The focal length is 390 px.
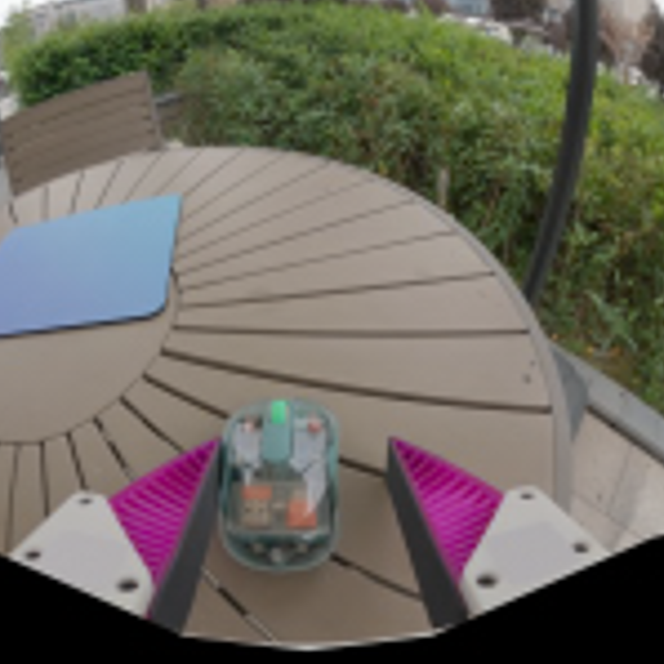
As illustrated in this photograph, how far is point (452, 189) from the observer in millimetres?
1532

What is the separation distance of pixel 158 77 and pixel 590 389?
3796mm

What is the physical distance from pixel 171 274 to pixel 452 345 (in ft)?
0.788

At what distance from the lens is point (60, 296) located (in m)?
0.289

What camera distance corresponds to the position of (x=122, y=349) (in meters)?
0.258

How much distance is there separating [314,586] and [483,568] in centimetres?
11.7

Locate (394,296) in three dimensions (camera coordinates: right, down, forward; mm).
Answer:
(50, -28, 305)

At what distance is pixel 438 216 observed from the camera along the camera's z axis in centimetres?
39.9

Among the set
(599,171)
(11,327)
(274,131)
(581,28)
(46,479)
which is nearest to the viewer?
(46,479)

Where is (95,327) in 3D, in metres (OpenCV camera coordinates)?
(-0.188, 0.000, 0.272)

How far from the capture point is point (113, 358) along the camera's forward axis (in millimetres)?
252

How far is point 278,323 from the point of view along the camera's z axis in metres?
0.282

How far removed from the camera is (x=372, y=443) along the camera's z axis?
21.7 centimetres

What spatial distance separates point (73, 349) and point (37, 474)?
10.9cm

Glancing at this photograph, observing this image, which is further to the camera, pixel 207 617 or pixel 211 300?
pixel 211 300

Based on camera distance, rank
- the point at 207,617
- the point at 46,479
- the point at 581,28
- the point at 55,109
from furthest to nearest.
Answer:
the point at 55,109 → the point at 581,28 → the point at 46,479 → the point at 207,617

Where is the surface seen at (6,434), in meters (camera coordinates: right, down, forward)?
(-0.226, 0.080, 0.194)

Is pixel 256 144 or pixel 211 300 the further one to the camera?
pixel 256 144

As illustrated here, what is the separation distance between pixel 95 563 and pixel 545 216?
32.78 inches

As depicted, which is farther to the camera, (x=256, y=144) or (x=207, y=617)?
(x=256, y=144)

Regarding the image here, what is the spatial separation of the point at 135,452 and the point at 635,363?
60.42 inches

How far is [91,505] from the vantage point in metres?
0.091

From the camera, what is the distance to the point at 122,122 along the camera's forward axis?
0.851 metres
